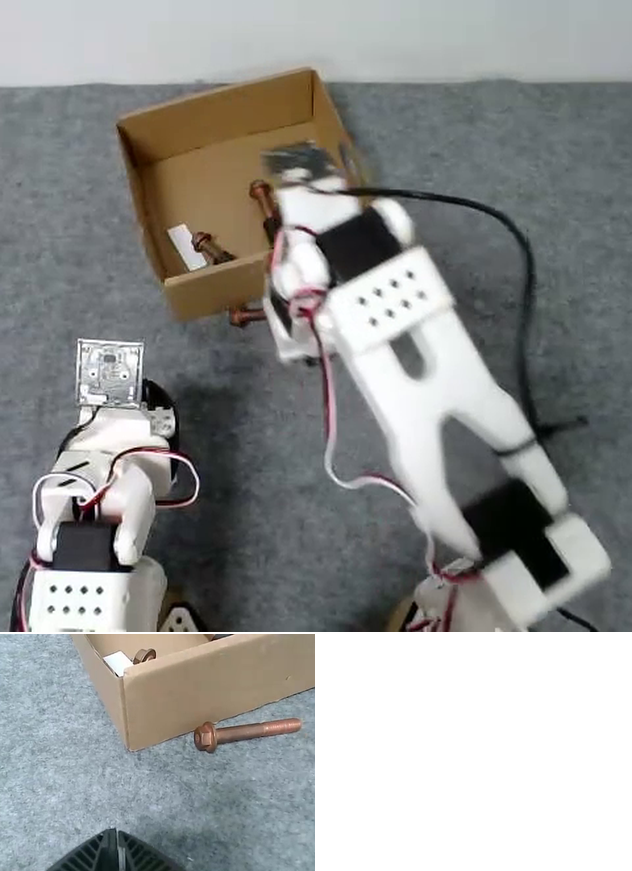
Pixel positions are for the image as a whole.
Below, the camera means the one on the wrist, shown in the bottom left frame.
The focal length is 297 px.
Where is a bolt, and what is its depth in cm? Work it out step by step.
Position in the image: (246, 733)
Edges: (194, 738), (282, 734)
Size in pixels = sqrt((282 - 194)^2 + (738 - 734)^2) = 88 px
Physical size: about 6.3 cm
Distance from the camera = focal length * physical size / size in pixels = 297 * 6.3 / 88 = 21.3 cm
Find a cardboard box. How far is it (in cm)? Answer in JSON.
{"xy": [221, 681], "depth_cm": 18.0}
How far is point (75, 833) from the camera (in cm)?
18.2
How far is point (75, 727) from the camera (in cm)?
22.0
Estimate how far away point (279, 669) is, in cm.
19.2
